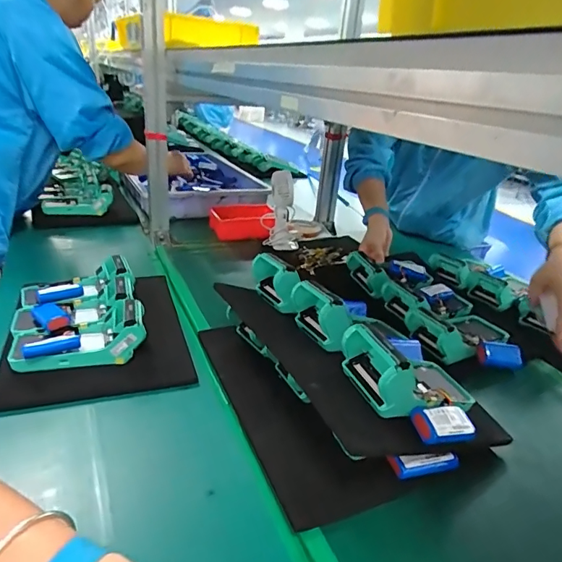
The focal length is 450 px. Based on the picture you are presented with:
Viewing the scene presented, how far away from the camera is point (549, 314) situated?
0.700m

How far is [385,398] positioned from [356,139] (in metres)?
0.826

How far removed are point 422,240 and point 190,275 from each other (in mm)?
715

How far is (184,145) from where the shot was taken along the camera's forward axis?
229.1 cm

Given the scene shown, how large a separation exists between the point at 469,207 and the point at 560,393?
62.1 cm

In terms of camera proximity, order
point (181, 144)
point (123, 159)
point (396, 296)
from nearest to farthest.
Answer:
point (396, 296), point (123, 159), point (181, 144)

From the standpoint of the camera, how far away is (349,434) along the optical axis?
1.276ft

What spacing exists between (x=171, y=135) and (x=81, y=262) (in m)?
1.529

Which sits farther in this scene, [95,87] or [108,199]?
[108,199]

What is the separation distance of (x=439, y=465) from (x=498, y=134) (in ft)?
1.186

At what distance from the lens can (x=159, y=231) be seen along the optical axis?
1036 mm

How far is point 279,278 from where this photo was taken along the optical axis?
1.952 ft

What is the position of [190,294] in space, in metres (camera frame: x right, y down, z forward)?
(-0.183, 0.026, 0.899)

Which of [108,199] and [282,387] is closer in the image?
[282,387]

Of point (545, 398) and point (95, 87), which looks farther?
point (95, 87)

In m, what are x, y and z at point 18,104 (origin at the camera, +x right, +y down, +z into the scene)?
(-0.512, -0.344, 0.869)

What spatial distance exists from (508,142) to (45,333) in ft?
2.003

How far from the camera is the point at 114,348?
1.975 feet

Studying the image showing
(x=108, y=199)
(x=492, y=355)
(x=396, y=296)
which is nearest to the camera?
(x=492, y=355)

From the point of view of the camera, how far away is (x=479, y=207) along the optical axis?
1.191 m

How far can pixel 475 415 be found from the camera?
509mm

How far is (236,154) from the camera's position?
2104 millimetres

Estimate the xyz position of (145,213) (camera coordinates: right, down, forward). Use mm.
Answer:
(-365, -182, 1195)
